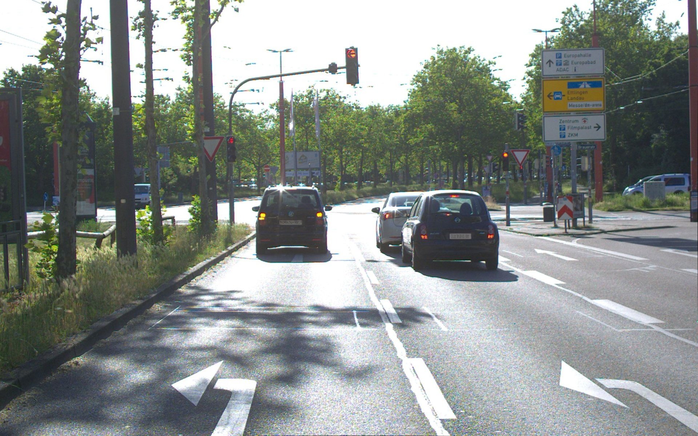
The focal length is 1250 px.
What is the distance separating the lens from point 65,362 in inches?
406

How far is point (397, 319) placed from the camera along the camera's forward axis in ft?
49.0

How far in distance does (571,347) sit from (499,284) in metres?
8.12

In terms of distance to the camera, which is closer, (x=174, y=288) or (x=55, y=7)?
(x=55, y=7)

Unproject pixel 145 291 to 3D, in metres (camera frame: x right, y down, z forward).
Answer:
(-2.47, 0.95, 15.32)

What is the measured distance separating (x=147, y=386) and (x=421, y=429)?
8.68 feet

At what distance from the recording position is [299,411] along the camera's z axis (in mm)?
8815

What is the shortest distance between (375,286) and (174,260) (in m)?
4.21

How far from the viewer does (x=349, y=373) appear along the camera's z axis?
422 inches

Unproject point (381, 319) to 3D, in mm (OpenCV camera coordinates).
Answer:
(415, 1272, 14971)

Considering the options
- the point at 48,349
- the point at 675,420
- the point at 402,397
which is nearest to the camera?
the point at 675,420

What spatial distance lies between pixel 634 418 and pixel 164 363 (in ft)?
14.4

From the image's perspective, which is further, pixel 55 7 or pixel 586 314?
pixel 586 314

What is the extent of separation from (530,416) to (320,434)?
1.55 meters

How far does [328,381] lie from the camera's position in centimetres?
1025

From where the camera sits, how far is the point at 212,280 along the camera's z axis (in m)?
21.1

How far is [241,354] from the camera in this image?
11.8 meters

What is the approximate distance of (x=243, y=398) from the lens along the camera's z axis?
9.33 meters

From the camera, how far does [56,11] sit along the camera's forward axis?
14847mm

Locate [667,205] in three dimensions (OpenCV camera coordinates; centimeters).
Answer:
(1725, -42, 6702)

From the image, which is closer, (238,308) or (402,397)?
(402,397)

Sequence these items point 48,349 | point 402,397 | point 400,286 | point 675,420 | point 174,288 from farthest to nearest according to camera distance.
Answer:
1. point 400,286
2. point 174,288
3. point 48,349
4. point 402,397
5. point 675,420

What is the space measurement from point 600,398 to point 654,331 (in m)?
4.85
